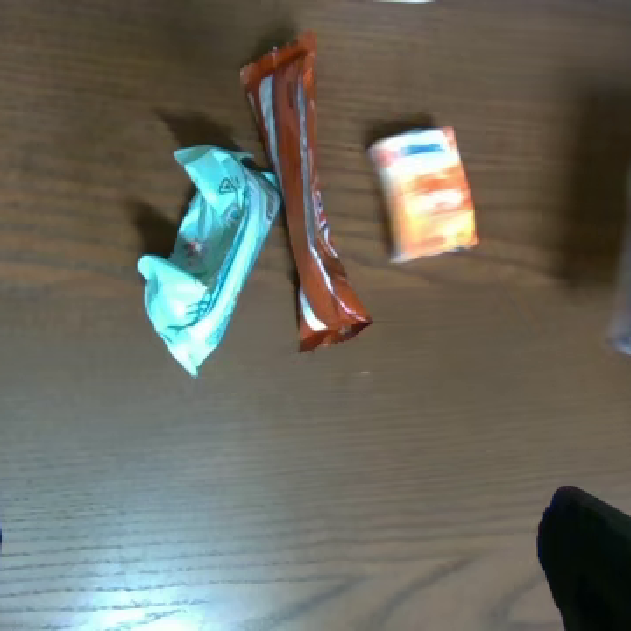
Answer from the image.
### If a divider were set up midway between the small orange packet at x=414, y=156 and the teal wrapper, which compartment would the small orange packet at x=414, y=156 end up in, from the camera's view: right or left?
A) right
B) left
A

### Numbering the items starting from the image's right edge, which gets number 1, the teal wrapper or the small orange packet at x=414, y=156?
A) the small orange packet
B) the teal wrapper
A

